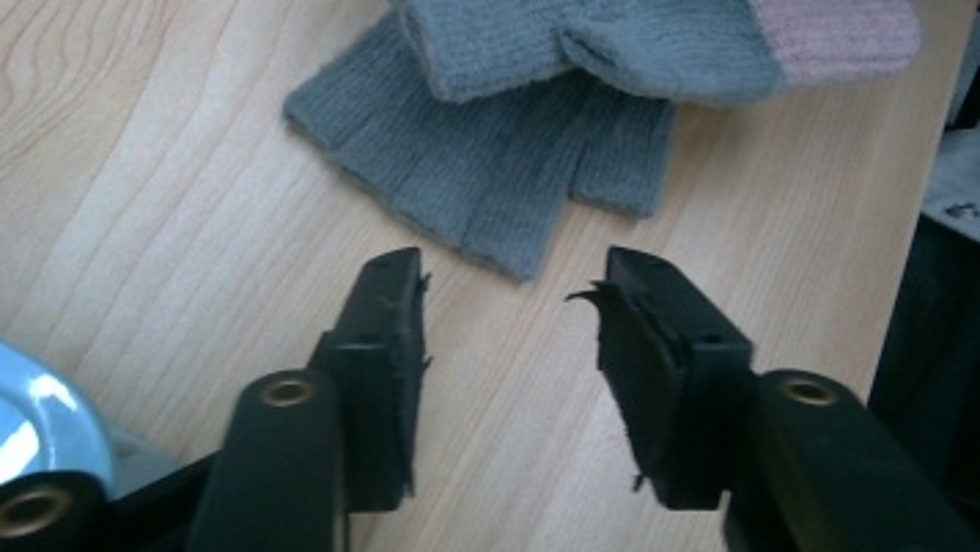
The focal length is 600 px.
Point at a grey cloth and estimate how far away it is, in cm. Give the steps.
Location: (473, 166)
Edges: (296, 88), (652, 210)
Size in the image = √((652 − 296)² + (210 − 88)²) = 376 px
Actual size ≈ 12.0 cm
Distance = focal length × actual size / size in the image = 600 × 12.0 / 376 = 19.1 cm
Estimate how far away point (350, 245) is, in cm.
17.7
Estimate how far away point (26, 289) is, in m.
0.157
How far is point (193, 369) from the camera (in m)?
0.158
